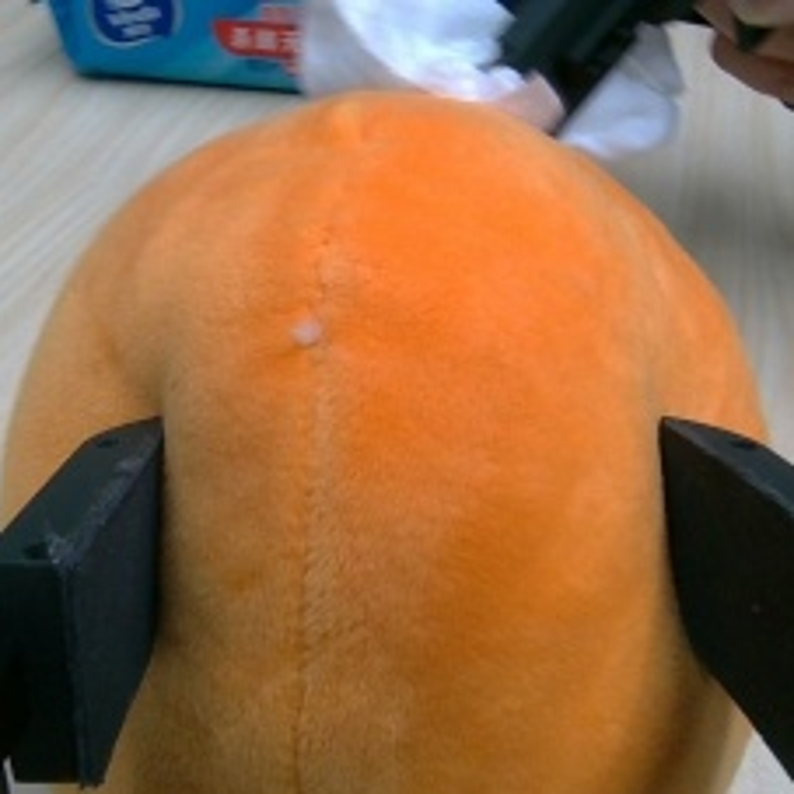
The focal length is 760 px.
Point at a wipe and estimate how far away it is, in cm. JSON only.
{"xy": [403, 43], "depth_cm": 14.4}
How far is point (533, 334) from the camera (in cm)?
7.8
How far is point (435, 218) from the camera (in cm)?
8.3
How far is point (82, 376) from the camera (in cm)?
9.4
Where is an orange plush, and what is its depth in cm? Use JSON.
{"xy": [410, 323], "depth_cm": 7.5}
